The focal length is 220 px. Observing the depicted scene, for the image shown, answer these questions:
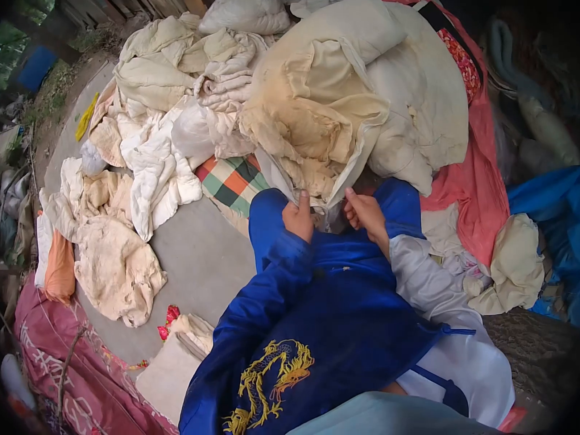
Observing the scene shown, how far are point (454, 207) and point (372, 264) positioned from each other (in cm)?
75.0

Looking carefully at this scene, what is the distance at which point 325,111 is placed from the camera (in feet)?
1.550

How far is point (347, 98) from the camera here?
51.3cm

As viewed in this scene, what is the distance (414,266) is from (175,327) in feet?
4.183

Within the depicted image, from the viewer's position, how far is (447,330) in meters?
0.217

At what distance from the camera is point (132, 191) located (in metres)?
1.095

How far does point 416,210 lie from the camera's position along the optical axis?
0.571 m

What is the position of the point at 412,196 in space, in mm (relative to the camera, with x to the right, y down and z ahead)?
(361, -59, 583)

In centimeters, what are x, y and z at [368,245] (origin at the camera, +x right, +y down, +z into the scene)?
(21.9, 7.9, 59.7)

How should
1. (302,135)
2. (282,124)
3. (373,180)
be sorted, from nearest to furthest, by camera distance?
(282,124) < (302,135) < (373,180)

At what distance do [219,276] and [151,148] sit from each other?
817mm

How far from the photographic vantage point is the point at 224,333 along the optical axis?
1.296 ft

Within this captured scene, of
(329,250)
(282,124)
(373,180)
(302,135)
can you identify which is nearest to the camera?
(282,124)

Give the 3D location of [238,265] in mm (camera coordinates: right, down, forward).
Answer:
(-274, 261, 1152)

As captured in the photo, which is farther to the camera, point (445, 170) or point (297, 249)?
point (445, 170)

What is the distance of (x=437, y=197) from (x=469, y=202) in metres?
0.235

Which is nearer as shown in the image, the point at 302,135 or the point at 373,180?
the point at 302,135

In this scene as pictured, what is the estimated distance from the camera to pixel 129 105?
1.059m

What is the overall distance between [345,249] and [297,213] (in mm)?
187

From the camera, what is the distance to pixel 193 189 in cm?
115.9

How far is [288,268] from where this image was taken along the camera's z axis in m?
0.470

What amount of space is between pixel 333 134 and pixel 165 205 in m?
1.112
